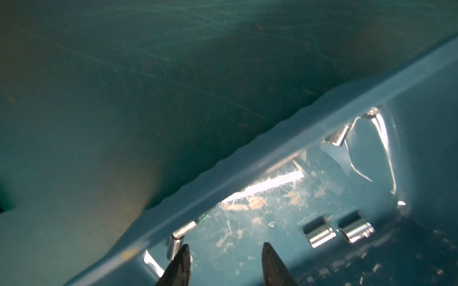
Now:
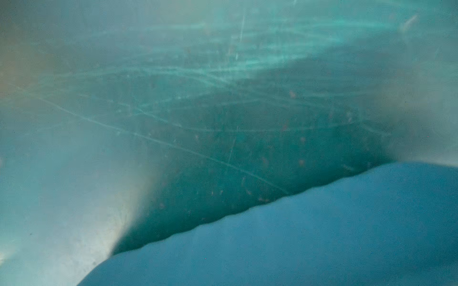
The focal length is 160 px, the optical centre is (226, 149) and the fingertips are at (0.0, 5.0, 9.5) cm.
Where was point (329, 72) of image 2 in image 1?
[289, 5]
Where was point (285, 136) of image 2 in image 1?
[257, 66]
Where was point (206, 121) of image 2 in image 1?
[191, 55]
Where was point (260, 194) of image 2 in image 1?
[240, 121]
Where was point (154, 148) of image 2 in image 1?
[148, 83]
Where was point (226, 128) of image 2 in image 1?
[207, 61]
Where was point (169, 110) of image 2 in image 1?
[158, 46]
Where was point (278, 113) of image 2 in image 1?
[249, 45]
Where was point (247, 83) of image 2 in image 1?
[222, 18]
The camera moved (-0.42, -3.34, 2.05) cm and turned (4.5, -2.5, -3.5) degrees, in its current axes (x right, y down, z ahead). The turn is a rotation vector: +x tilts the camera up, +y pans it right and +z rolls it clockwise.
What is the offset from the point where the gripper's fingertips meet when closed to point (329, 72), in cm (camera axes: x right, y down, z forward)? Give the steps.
Match in image 1: (289, 5)
Lens distortion: small, but non-square pixels can throw off triangulation
Depth by eye ≈ 7.7 cm
Right of the camera ≈ 4.9 cm
Down from the camera ≈ -3.5 cm
Offset = (right, down, depth) − fingertips = (4.9, -3.5, 7.7) − (0.0, 5.0, 9.5) = (4.9, -8.5, -1.8) cm
Would the fingertips close on that exact spot? no
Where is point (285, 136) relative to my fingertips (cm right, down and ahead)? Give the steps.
Match in image 1: (257, 66)
Lens distortion: small, but non-square pixels can throw off triangulation
Depth by eye ≈ 8.3 cm
Right of the camera = (x − centre x) × depth / focal length = (285 − 226) × 8.3 / 160 = 3.1 cm
Down from the camera = (y − centre y) × depth / focal length = (136 − 149) × 8.3 / 160 = -0.7 cm
Offset = (right, down, depth) − fingertips = (3.1, -0.7, 8.3) − (0.0, 5.0, 9.5) = (3.1, -5.7, -1.2) cm
Would the fingertips close on that exact spot? no
